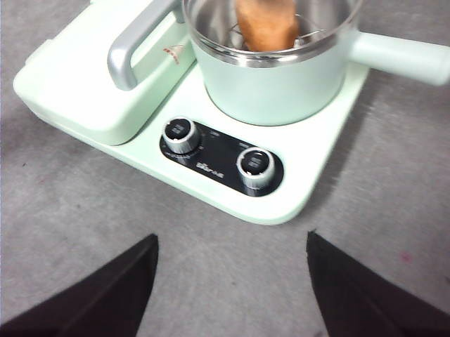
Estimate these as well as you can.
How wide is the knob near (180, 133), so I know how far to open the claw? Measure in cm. 3.3 centimeters
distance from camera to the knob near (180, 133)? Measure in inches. 12.1 inches
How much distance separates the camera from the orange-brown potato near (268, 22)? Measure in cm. 28.3 centimeters
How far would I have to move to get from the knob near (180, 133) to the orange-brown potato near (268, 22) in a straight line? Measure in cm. 12.8 centimeters
